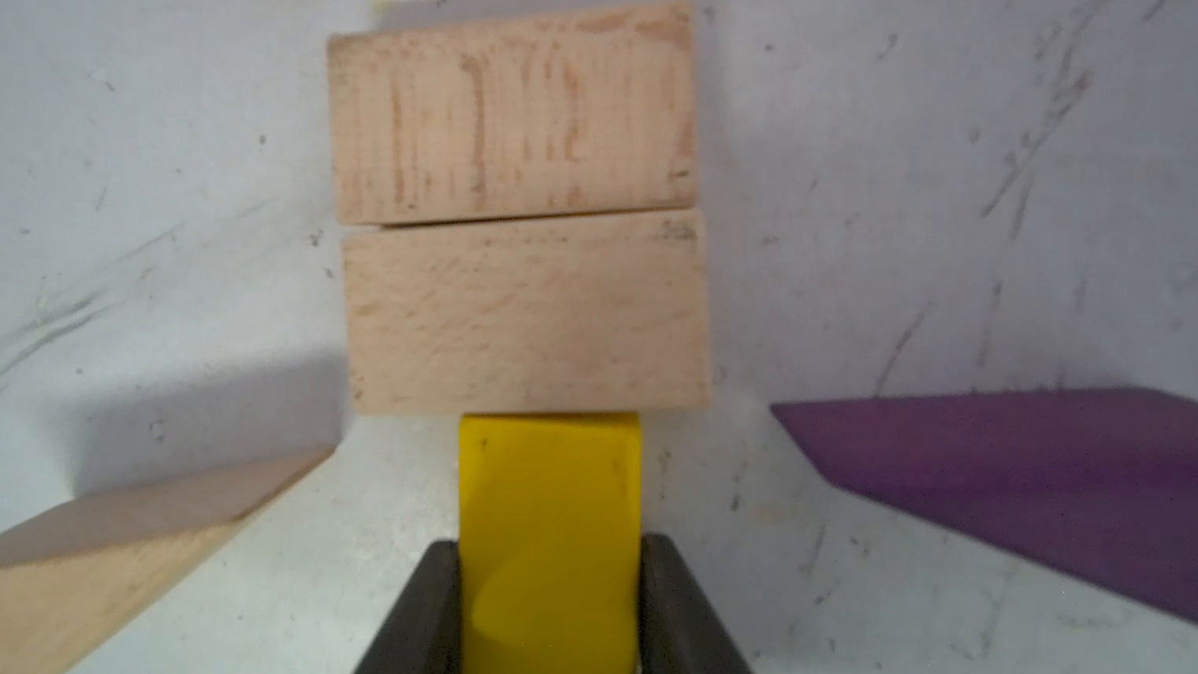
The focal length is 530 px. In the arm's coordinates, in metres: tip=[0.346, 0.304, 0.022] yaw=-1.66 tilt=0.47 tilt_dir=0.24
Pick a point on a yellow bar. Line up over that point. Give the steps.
Yellow bar: pixel (546, 471)
Going straight down, the gripper lands at: (548, 570)
Offset right in the picture: about 0.001 m
Offset up in the picture: about 0.021 m
Picture right, in the arm's axes = (cos(yaw), sin(yaw)) = (cos(-1.66), sin(-1.66)) = (-0.089, -0.996)
Picture up, in the arm's axes = (-sin(yaw), cos(yaw)) = (0.996, -0.089)
Move = offset right * picture right + offset up * picture up = 0.001 * (-0.089, -0.996) + 0.021 * (0.996, -0.089) = (0.021, -0.003) m
Target = tip + move = (0.346, 0.304) + (0.021, -0.003) = (0.367, 0.301) m
Length of the move = sqrt(0.021^2 + (-0.003)^2) = 0.021 m
Lined up to begin with (within 0.02 m)? 0.021 >= 0.02, so no
